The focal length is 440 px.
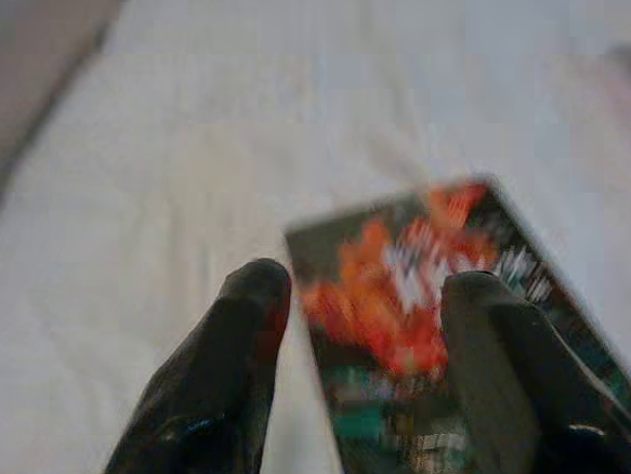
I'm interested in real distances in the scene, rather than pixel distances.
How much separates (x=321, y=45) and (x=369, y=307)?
0.333 metres

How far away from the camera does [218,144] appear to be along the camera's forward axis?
14.73 inches

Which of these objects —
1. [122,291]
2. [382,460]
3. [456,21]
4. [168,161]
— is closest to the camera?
[382,460]

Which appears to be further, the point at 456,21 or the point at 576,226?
the point at 456,21

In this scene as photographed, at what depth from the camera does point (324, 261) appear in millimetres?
278

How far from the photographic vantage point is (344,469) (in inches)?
7.88

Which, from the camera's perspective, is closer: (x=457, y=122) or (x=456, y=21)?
(x=457, y=122)

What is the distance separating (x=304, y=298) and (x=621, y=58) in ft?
1.310

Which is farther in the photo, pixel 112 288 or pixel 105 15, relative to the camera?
pixel 105 15

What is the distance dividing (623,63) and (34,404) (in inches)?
21.25

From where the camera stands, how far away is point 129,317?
265 millimetres

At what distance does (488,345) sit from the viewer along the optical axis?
7.1 centimetres

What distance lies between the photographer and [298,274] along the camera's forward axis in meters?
0.275

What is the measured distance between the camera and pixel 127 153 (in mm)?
377

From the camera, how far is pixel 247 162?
0.356 metres

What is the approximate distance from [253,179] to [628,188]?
0.273 meters

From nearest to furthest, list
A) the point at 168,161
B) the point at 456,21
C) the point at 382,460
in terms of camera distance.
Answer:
1. the point at 382,460
2. the point at 168,161
3. the point at 456,21

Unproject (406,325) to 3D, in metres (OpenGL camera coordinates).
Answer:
(0.050, -0.049, -0.242)

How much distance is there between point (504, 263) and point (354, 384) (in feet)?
0.389

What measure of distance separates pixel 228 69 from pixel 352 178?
0.210m

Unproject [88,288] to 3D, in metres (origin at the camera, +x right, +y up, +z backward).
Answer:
(-0.143, -0.033, -0.284)

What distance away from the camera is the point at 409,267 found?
26.7cm

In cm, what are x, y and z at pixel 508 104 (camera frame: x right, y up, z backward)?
(16.9, 11.6, -38.6)
